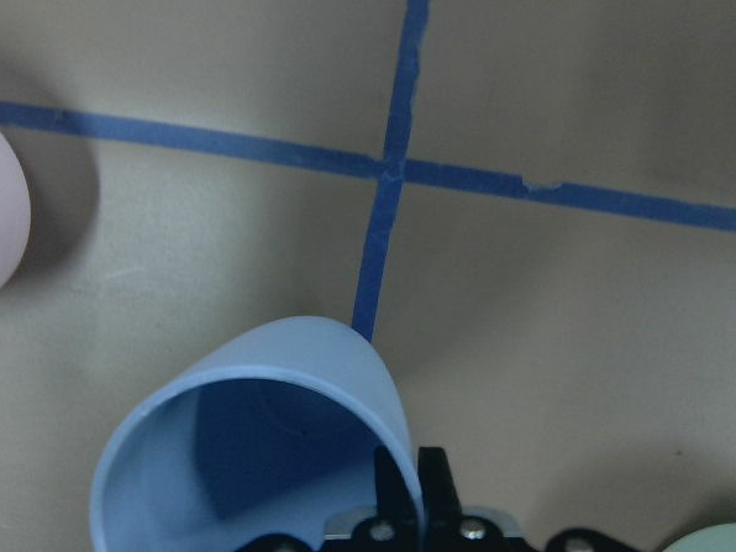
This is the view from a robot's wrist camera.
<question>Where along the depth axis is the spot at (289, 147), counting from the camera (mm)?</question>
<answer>228 millimeters</answer>
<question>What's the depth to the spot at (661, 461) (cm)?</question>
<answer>25.6 centimeters</answer>
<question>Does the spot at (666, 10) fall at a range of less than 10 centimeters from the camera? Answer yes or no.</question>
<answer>no</answer>
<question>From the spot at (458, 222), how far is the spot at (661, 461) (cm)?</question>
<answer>14.3 centimeters</answer>
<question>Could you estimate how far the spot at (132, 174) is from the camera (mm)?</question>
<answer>232 millimeters</answer>
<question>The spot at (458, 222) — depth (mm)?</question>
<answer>234 millimeters</answer>
